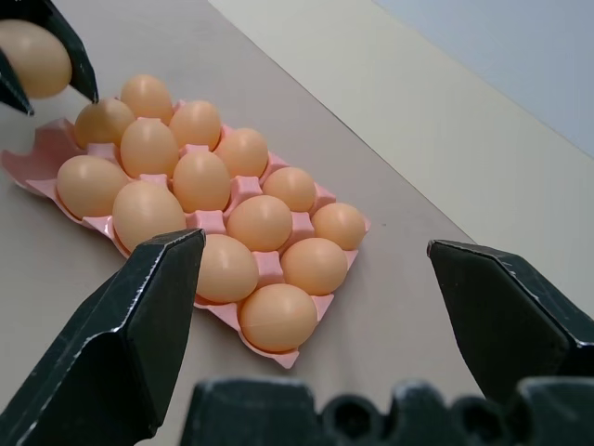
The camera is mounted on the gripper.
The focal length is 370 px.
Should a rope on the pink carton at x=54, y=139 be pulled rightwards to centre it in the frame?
Yes

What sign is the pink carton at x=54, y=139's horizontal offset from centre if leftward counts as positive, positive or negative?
Positive

